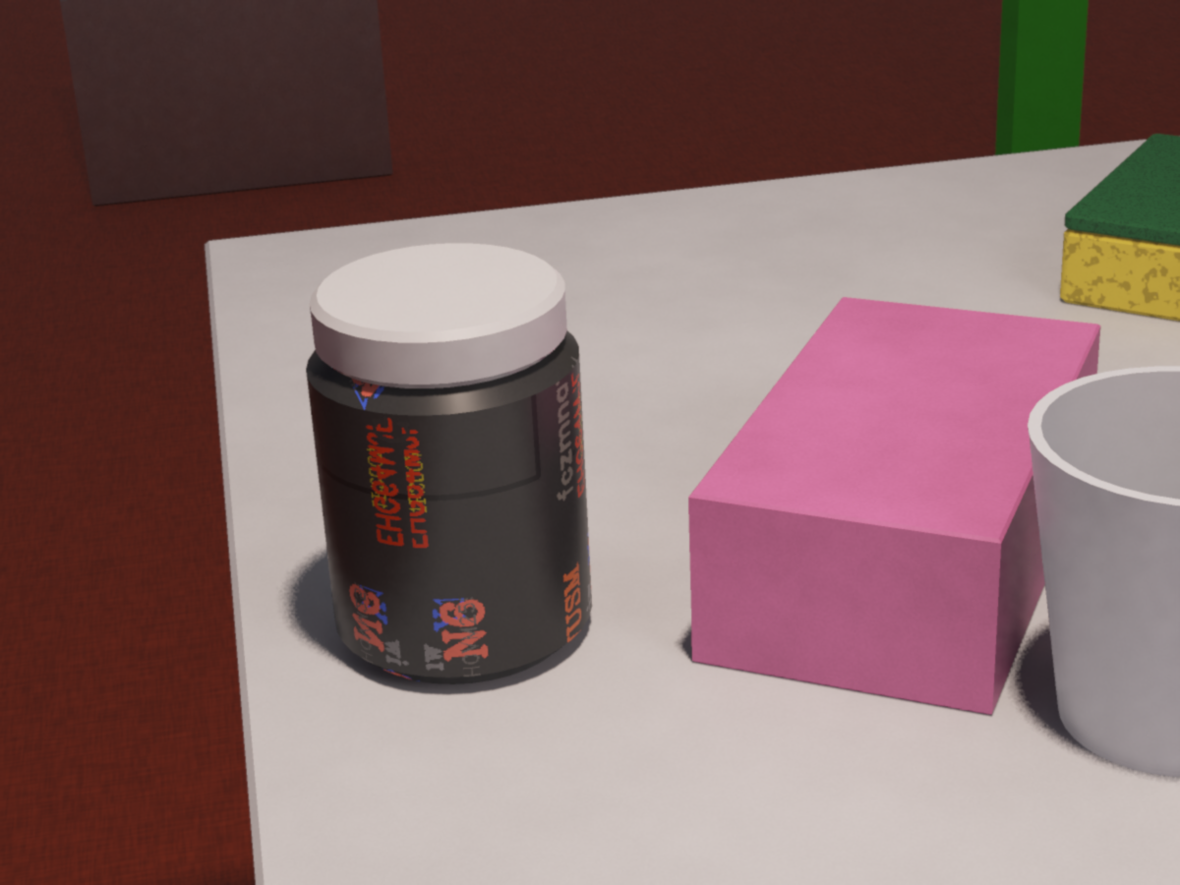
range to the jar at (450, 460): 19 in.
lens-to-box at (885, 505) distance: 20 in.
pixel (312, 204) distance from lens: 112 in.
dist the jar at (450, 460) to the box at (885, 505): 4 in.
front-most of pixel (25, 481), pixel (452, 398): Pixel (452, 398).
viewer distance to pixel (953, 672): 20 in.
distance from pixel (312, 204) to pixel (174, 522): 38 in.
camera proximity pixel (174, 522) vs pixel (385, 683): Pixel (385, 683).
